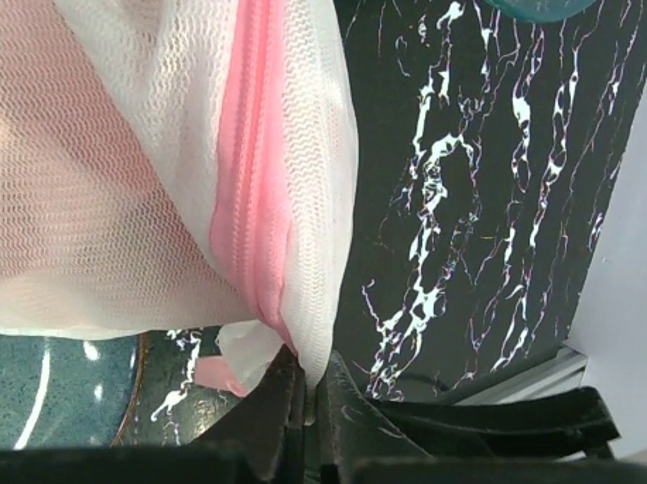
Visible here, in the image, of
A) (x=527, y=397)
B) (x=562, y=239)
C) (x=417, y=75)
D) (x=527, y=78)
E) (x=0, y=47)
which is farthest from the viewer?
(x=527, y=397)

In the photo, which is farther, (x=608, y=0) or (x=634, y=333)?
(x=634, y=333)

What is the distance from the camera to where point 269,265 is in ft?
0.422

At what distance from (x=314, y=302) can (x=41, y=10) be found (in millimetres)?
105

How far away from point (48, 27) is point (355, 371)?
28.8 cm

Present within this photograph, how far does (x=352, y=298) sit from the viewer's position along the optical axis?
0.352m

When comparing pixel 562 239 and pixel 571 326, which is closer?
pixel 562 239

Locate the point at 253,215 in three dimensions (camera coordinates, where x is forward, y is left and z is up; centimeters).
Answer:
(12.8, 1.6, 0.6)

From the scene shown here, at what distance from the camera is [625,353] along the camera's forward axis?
584 millimetres

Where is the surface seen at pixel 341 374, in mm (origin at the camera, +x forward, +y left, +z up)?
(118, -4, -29)

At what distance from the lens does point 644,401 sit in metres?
0.575

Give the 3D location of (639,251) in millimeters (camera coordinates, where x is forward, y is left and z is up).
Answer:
(554, -319, -10)

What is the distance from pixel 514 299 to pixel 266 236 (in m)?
0.399

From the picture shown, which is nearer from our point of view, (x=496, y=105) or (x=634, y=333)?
(x=496, y=105)

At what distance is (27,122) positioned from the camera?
15.2 centimetres

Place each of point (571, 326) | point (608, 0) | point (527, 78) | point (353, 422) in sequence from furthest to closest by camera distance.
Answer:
point (571, 326)
point (608, 0)
point (527, 78)
point (353, 422)

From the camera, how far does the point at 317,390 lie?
4.32 inches

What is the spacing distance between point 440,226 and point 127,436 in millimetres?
238

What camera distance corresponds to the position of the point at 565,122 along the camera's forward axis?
436 millimetres

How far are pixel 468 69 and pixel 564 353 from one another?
1.312 feet

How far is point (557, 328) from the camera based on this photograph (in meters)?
0.551

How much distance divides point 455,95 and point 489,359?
249 millimetres

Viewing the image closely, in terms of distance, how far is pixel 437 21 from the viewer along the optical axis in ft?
1.053
